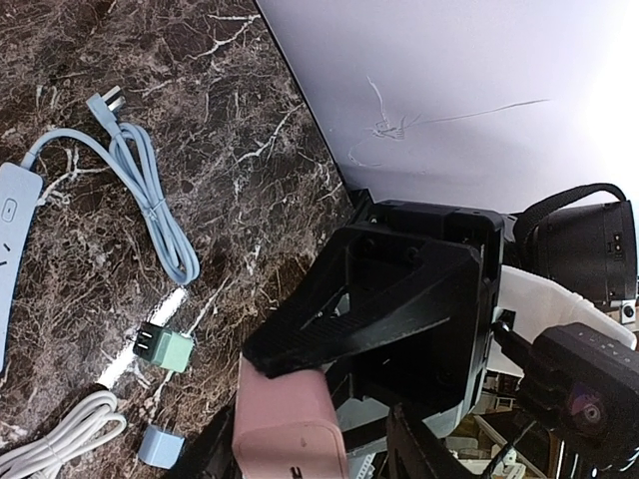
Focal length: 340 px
Need to know how much deeper the point at (233, 335) is than the point at (173, 395). 0.079 metres
Need to know how much deeper the point at (198, 343) is than the point at (334, 373). 0.224 metres
Need to know how much deeper the point at (194, 76) is than the point at (103, 413). 0.137 metres
Camera distance of the point at (363, 184)? 0.719 metres
